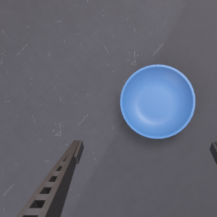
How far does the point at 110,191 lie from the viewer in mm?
290

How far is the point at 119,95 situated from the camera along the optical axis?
0.301 metres

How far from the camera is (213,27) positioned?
0.268 meters

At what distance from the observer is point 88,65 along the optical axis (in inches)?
12.63

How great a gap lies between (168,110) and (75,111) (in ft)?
0.504

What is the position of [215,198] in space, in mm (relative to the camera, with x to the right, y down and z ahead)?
(156, 133, 247)

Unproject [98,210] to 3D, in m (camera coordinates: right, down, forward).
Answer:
(-0.014, 0.159, 0.292)

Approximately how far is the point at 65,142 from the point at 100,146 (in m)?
0.060

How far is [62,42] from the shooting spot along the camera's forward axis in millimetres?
337

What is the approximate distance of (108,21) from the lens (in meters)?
0.318

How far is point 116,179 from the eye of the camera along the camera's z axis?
11.39 inches

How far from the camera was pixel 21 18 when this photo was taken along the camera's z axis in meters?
0.364

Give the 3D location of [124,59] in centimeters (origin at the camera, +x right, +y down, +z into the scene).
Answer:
(2.8, -8.1, 30.4)

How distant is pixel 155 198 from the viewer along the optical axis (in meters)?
0.270
